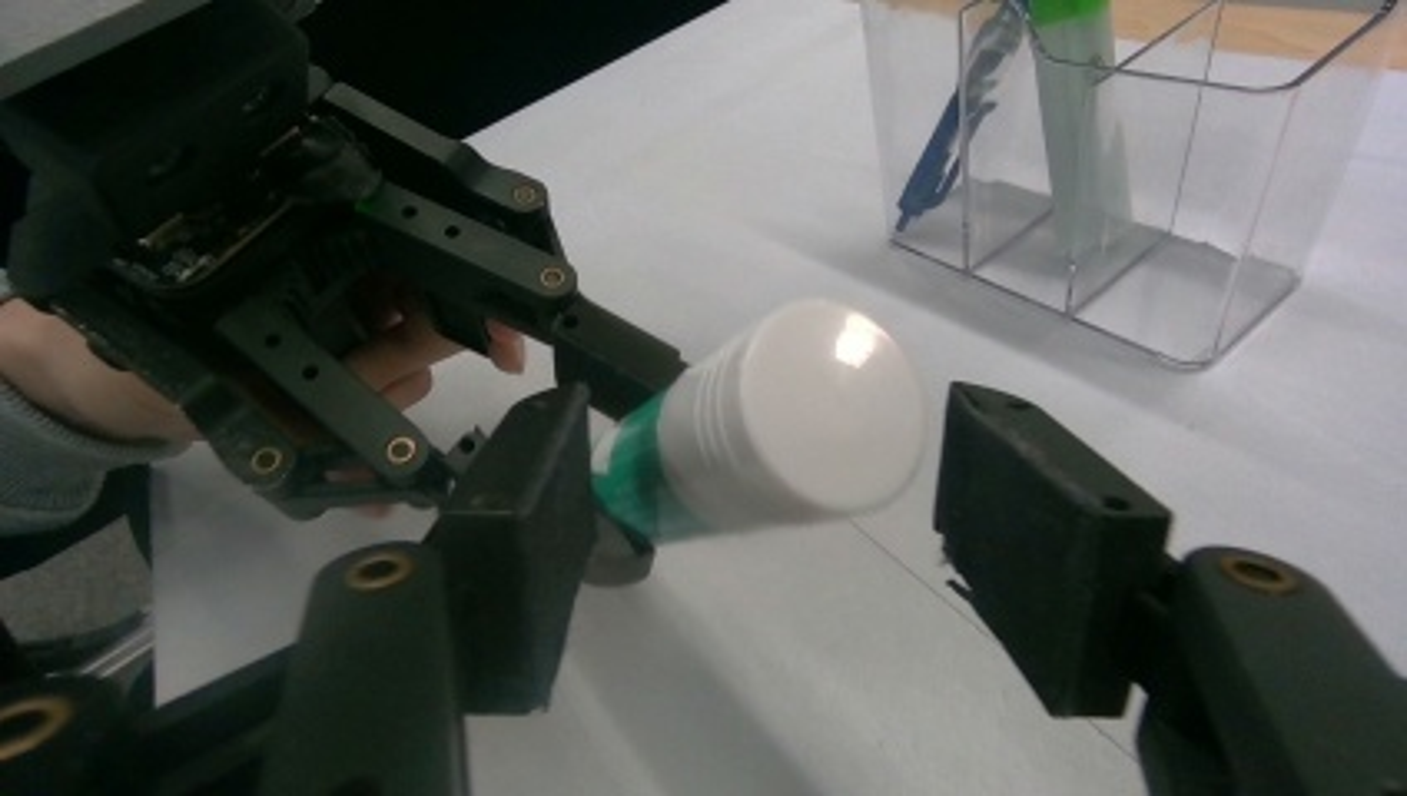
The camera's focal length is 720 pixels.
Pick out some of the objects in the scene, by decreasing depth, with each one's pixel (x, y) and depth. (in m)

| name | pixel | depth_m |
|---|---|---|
| blue pen | [937, 167] | 0.246 |
| green marker | [1080, 127] | 0.193 |
| clear plastic organizer | [1156, 177] | 0.184 |

